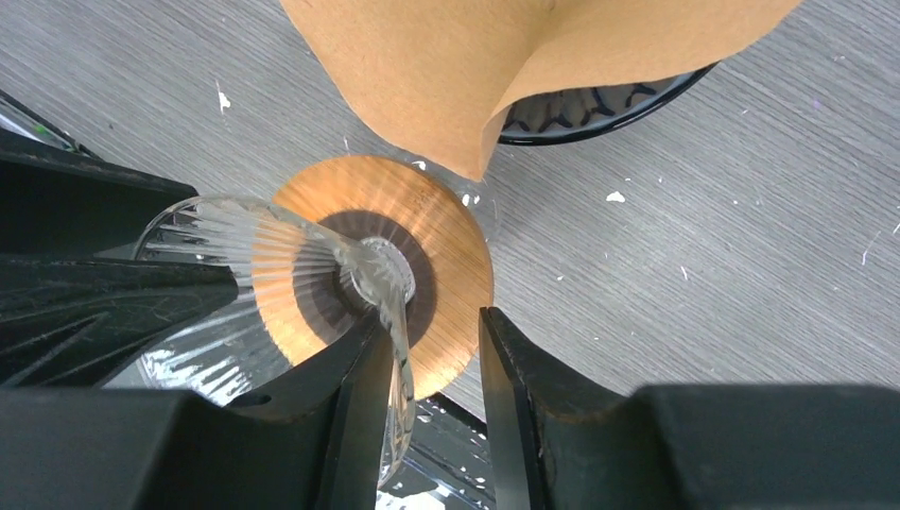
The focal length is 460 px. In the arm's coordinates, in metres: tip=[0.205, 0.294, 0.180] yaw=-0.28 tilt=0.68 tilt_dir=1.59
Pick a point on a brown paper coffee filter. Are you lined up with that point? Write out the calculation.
Brown paper coffee filter: pixel (432, 63)
Where the gripper would land, going straight down: (451, 294)
Error right in the image ≈ 0.010 m (measured in the arm's xy plane; from this camera angle, the point appears left of the landing spot)
Error up in the image ≈ 0.070 m
Image right, in the arm's axes = (cos(yaw), sin(yaw)) = (cos(-0.28), sin(-0.28)) = (0.961, -0.276)
Image up, in the arm's axes = (-sin(yaw), cos(yaw)) = (0.276, 0.961)
Move = error right * image right + error up * image up = 0.010 * (0.961, -0.276) + 0.070 * (0.276, 0.961) = (0.029, 0.065) m
Goal = tip + move = (0.205, 0.294) + (0.029, 0.065) = (0.234, 0.359) m
Length of the move = sqrt(0.029^2 + 0.065^2) = 0.071 m
Lined up (within 0.02 m)? 0.071 >= 0.02, so no
